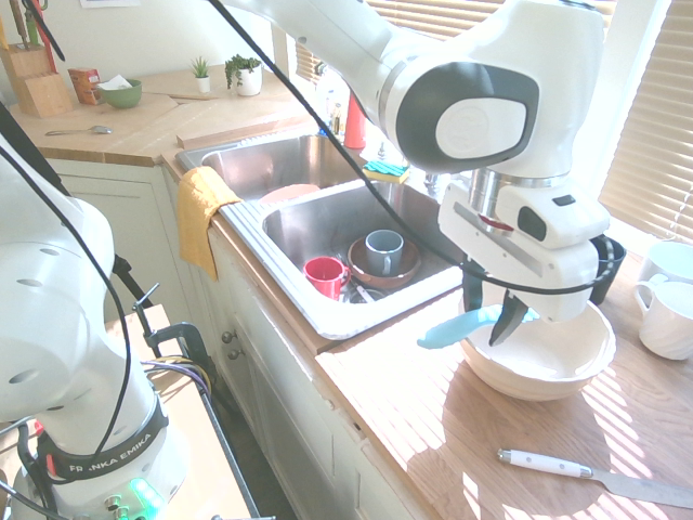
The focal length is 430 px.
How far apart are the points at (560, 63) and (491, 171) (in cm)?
9.7
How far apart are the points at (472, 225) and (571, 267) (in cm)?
12.7
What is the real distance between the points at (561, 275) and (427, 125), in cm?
17.1
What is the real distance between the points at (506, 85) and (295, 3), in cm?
18.2
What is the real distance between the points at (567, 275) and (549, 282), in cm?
1.6
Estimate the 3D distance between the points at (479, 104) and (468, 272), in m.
0.244
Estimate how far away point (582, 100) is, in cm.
33.5
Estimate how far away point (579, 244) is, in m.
0.365
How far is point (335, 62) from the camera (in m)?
0.392
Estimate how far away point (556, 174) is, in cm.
36.7
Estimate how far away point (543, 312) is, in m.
0.393
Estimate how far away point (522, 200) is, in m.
0.365
